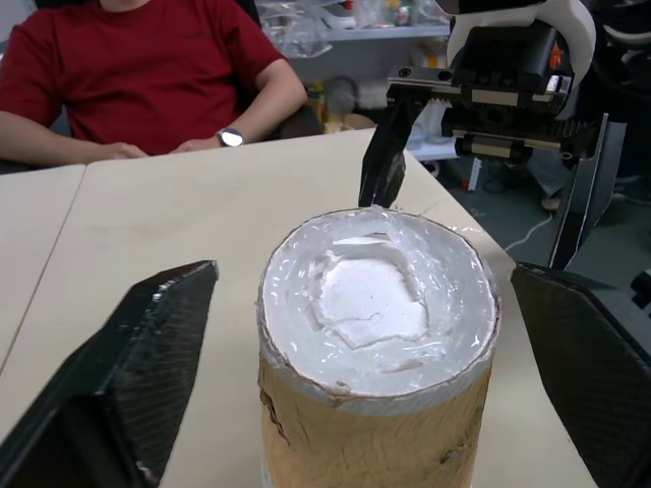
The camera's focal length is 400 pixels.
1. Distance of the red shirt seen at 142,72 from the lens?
32.8 inches.
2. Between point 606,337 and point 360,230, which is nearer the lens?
Point 606,337.
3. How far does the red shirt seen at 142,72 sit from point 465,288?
36.4 inches.
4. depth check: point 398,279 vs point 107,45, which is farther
Point 107,45.
